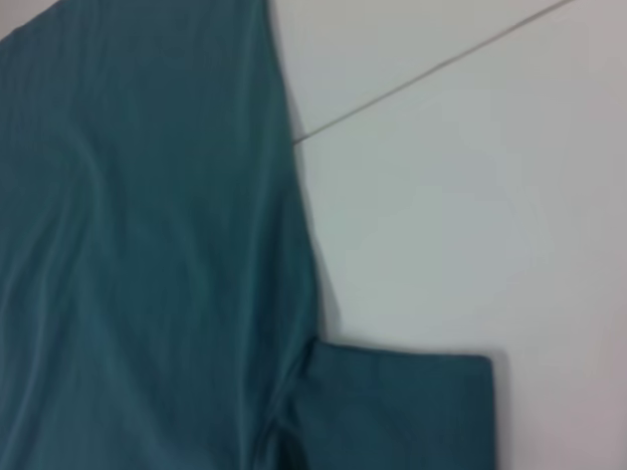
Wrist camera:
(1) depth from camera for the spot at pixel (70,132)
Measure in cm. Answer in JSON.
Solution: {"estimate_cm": 46.1}
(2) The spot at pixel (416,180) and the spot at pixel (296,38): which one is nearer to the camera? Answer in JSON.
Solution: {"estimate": "spot at pixel (416,180)"}
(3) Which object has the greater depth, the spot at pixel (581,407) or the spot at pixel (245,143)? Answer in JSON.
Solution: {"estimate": "spot at pixel (245,143)"}
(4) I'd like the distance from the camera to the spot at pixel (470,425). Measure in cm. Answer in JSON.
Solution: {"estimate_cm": 22.9}
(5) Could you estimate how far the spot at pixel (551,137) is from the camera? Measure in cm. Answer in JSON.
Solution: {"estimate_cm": 26.9}
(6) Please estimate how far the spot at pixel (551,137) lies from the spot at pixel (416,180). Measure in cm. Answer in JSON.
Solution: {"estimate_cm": 6.2}
